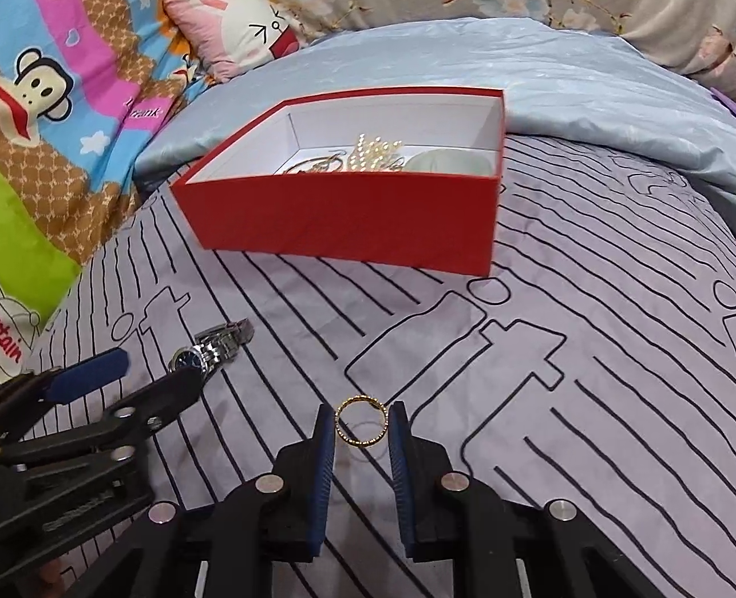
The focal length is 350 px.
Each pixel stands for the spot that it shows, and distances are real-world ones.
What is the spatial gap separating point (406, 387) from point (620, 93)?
1.770 feet

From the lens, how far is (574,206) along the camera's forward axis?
0.23m

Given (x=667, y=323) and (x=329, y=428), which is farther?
(x=667, y=323)

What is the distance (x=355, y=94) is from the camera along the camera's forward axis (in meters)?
0.32

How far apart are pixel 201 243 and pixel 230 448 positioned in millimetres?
184

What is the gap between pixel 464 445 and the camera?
0.14 metres

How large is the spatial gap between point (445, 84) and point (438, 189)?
0.934ft

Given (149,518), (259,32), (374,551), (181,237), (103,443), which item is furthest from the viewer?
(259,32)

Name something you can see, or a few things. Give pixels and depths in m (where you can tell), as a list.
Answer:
- pink pillow (241, 31)
- open red box (349, 220): 0.204 m
- thin gold ring (361, 401)
- cartoon monkey blanket (18, 88)

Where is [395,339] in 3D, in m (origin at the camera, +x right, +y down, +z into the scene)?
(0.014, 0.021, 0.182)

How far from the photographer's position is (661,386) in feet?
0.42

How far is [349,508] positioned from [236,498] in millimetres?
79

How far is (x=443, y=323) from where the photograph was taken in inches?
7.21

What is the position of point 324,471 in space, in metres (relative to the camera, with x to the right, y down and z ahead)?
(-0.011, 0.045, 0.085)

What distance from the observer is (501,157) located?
173mm

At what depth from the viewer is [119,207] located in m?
0.44

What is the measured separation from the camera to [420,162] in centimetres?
27.1

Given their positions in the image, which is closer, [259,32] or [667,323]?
[667,323]
